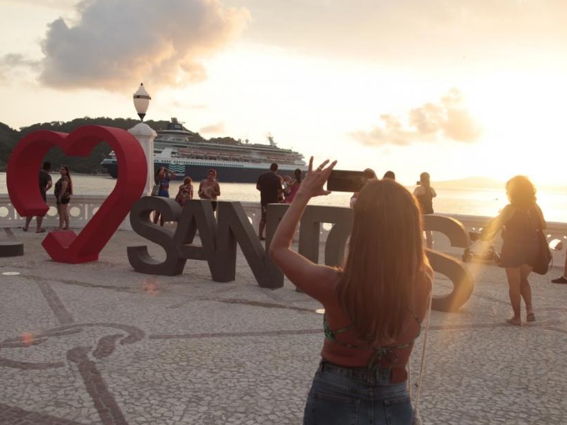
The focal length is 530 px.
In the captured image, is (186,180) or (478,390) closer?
(478,390)

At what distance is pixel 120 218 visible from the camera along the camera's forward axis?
350 inches

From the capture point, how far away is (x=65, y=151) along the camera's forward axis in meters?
8.64

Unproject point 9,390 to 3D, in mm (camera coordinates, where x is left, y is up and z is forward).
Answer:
(1874, -1218, 3593)

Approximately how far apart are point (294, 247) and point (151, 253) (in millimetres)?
3170

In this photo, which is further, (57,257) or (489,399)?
(57,257)

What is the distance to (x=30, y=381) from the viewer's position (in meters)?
3.75

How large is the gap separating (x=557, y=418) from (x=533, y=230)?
238cm

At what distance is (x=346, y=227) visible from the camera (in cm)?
686

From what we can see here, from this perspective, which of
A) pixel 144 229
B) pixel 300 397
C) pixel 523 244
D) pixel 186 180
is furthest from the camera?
pixel 186 180

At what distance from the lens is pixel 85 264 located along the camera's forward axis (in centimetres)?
862

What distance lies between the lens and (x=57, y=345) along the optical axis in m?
4.52

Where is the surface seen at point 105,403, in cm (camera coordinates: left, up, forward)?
(116, -125, 344)

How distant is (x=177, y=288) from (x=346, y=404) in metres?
5.59

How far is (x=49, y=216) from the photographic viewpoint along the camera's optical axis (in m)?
14.0

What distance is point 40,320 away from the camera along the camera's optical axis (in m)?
5.28

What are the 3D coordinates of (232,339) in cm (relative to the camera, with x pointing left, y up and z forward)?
(47, -116, 483)

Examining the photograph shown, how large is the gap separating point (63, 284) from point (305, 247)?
3265 mm

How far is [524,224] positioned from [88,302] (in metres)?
4.84

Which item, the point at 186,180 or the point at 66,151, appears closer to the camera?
the point at 66,151

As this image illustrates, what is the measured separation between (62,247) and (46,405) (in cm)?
570

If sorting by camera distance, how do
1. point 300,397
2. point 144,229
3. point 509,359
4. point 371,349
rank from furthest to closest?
point 144,229 → point 509,359 → point 300,397 → point 371,349

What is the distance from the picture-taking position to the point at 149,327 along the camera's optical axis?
512cm
